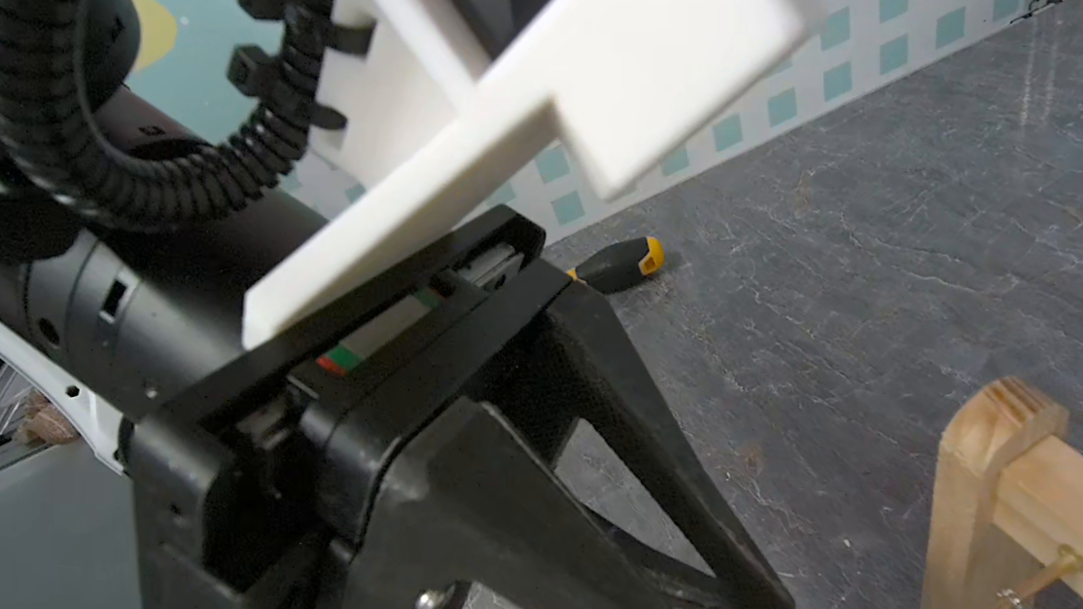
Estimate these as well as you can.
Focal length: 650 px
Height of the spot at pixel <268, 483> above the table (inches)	10.6
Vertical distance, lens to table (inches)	13.2
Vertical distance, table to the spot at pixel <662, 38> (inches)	12.0
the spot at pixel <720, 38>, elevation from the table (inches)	12.0
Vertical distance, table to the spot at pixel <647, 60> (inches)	12.0
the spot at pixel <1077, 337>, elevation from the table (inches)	0.0
